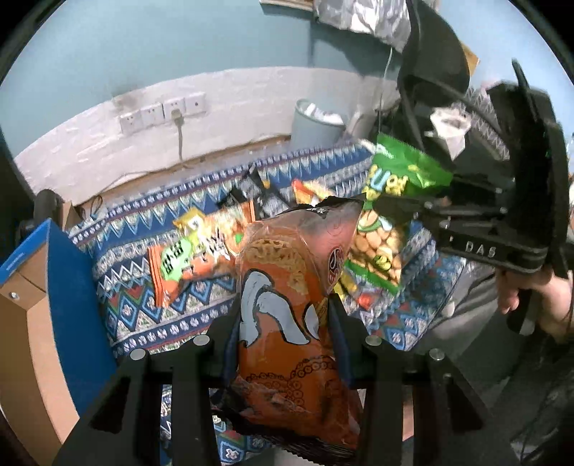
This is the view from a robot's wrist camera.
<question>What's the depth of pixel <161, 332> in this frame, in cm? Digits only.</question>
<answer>21.6</answer>
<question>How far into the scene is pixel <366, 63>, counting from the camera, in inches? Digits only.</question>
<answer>31.8</answer>
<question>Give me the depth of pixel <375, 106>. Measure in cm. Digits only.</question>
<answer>113.0</answer>
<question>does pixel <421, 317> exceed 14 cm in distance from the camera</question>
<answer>yes</answer>
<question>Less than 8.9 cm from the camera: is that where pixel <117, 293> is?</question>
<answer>no</answer>
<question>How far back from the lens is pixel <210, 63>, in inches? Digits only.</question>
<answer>21.6</answer>
